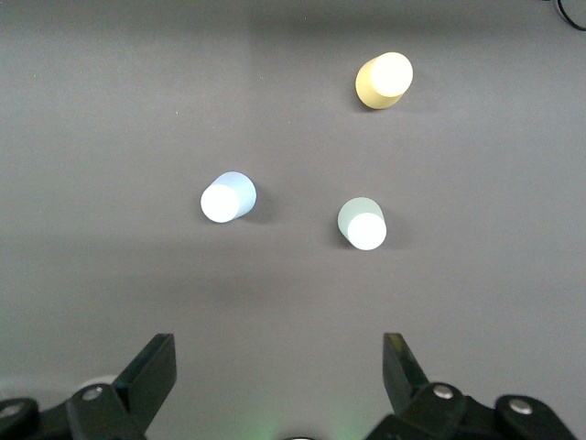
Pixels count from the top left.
Prompt: please estimate depth for the spot at (336,353)
Response: 656 millimeters

Prompt: What's the distance between the spot at (417,292) and the spot at (291,167)?
Response: 312 millimeters

Prompt: the spot at (291,167) further than 300 millimeters from cam
(Y/N)
Response: Y

